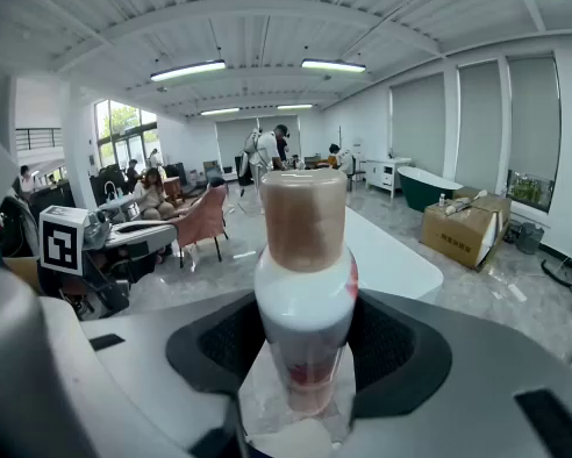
> depth from camera for the bathtub at <422, 193>
Approximately 2.39 m
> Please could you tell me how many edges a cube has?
A cube has 12 edges.
> What's the distance to the surface at <161, 193> from the camera position?
Approximately 2.40 m
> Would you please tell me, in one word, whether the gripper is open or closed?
Open
> Estimate the true distance between the surface at <401, 112> and the surface at <373, 185>.
Approximately 1.99 m
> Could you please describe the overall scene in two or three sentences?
This wide-angle view shows a bright room with white walls, long ceiling lights and a shiny grey floor. A bottle with a brownish cap stands in front, near the dark pads of the gripper. Behind it are several people, a pink chair, a white table, a green bathtub and a brown box.
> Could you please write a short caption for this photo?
A gripper's-eye view of a bottle in a bright, white-walled room with people in the background.
